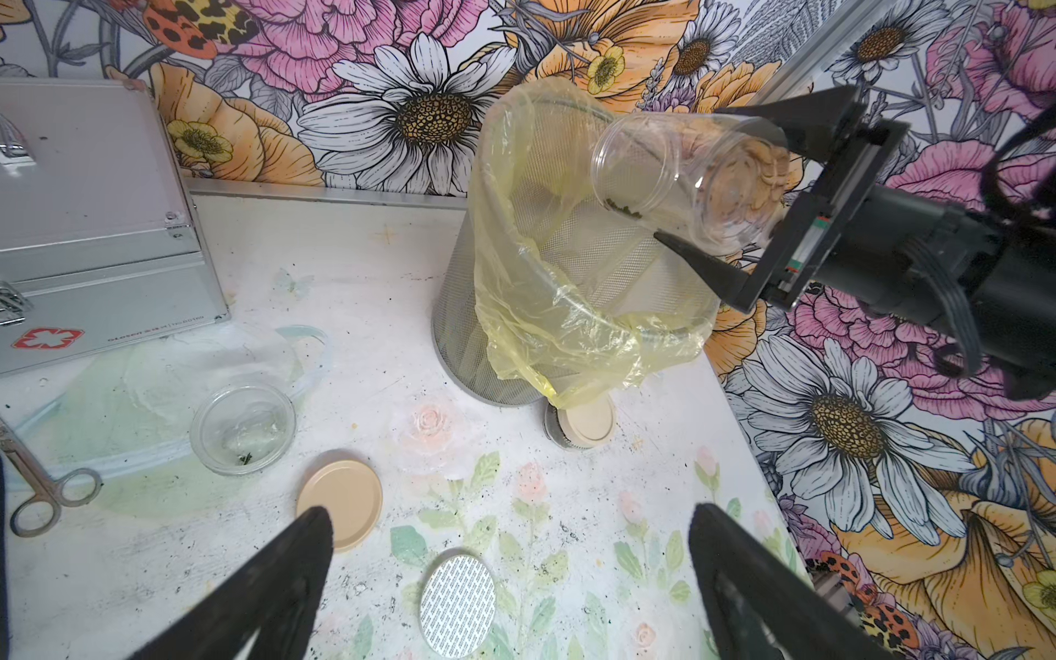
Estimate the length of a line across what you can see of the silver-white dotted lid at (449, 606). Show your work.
Real size ~ 7.8 cm
Opposite edges: (420, 606), (494, 606)
Size in pixels = 494 - 420 = 74 px
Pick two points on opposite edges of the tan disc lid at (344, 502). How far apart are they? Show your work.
Real size ~ 7.9 cm
Opposite edges: (315, 473), (372, 529)
Size in pixels = sqrt((372 - 315)**2 + (529 - 473)**2) = 80 px
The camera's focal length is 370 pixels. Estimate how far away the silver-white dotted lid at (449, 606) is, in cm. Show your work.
Distance = focal length * real size / size in pixels = 370 * 7.8 / 74 = 39.0 cm
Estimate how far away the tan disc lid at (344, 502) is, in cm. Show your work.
Distance = focal length * real size / size in pixels = 370 * 7.9 / 80 = 36.5 cm
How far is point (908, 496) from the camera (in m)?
0.556
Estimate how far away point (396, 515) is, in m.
0.401
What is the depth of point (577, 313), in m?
0.253
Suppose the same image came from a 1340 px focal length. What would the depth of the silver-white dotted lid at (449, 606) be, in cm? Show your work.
Distance = focal length * real size / size in pixels = 1340 * 7.8 / 74 = 141.2 cm
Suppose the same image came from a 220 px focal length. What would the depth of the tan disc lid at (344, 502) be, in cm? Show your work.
Distance = focal length * real size / size in pixels = 220 * 7.9 / 80 = 21.7 cm
